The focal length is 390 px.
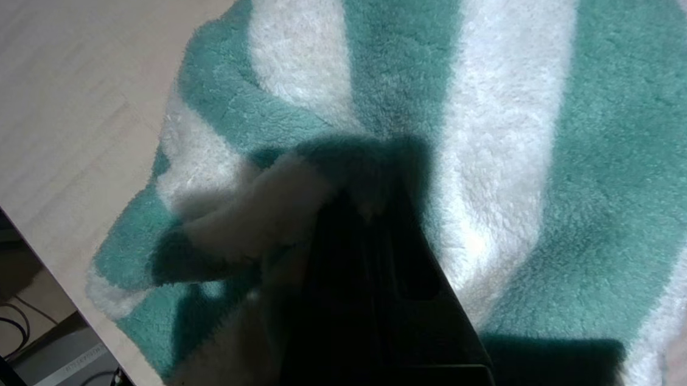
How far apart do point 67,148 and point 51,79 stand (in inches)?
1.28

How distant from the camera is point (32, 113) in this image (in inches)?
6.71

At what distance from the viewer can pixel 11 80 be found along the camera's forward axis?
0.172 meters

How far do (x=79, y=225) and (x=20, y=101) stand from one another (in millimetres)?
63

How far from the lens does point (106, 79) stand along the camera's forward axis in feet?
0.565

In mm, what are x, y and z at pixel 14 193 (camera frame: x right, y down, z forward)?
(-145, 0, 167)

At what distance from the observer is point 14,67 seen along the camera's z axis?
0.565 feet

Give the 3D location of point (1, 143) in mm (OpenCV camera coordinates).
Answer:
(-153, -22, 169)

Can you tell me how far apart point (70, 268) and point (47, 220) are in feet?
0.078

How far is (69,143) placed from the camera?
0.170 metres

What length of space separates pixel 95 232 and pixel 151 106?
6.0 centimetres

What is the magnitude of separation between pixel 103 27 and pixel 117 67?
0.020 metres

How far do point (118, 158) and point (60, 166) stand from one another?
26 millimetres

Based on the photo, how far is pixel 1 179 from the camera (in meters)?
0.167

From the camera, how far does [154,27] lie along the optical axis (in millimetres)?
175

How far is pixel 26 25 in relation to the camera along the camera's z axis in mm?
174

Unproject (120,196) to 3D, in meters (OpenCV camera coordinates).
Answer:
(-0.098, 0.001, 0.167)

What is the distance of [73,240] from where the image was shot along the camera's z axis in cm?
16.5
